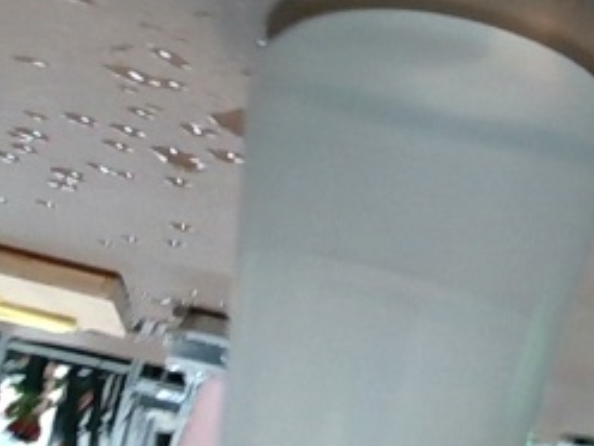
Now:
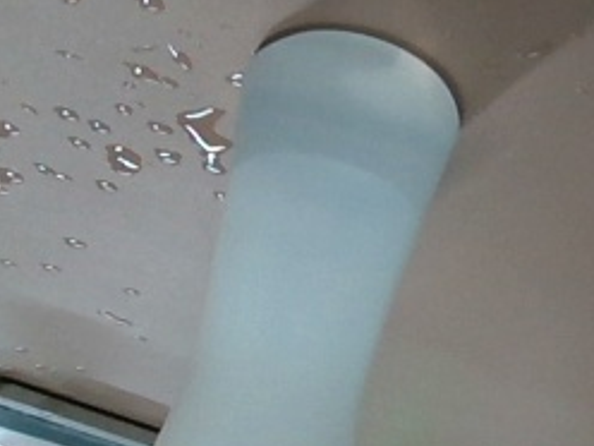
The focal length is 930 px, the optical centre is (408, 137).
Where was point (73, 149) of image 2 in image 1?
[118, 152]
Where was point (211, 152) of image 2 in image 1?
hidden
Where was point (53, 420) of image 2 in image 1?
hidden
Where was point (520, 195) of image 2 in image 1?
out of view
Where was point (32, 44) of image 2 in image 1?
out of view
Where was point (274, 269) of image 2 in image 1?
out of view
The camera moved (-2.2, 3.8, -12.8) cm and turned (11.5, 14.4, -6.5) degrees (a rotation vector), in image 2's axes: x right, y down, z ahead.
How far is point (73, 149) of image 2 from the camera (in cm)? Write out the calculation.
Match in image 1: (118, 152)
Lens distortion: small
With the camera's turn undone = (118, 152) rotated by (-11.5, -14.4, 6.5) degrees = (-188, 303)
Parallax in x = -188 − 73 = -261 px
Pixels from centre = -188 − 408 = -596 px
Depth = (focal length × move right − pixels from centre × move ahead) / parallax = (930 × (-2.2) − (-596) × (-12.8)) / (-261) = (-2046 − 7628.8) / (-261) = -9674.8 / (-261) = 37.1 cm
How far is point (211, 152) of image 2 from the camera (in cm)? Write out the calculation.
Match in image 1: hidden, so can't triangulate
Depth ≈ 35.3 cm
